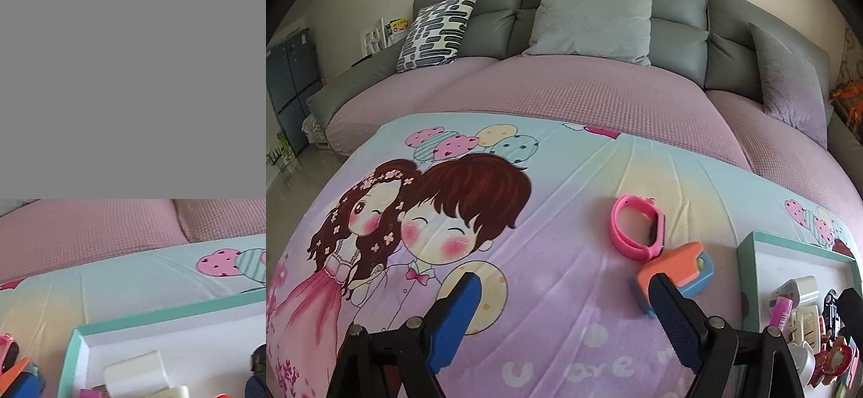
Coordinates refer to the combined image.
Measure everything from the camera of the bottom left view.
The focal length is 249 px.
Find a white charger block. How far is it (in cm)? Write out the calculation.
Location: (135, 376)
Opposite edges: (107, 391), (166, 373)
Span in the image = √((166 − 107)² + (391 − 373)²) = 62 px
Real span ≈ 4.2 cm
Depth = focal length × real span ÷ span in the image = 249 × 4.2 ÷ 62 = 16.9 cm
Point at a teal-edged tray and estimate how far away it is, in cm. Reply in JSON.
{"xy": [71, 380], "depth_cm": 19.9}
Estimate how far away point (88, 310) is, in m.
0.282
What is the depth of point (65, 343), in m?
0.254
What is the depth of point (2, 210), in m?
0.701
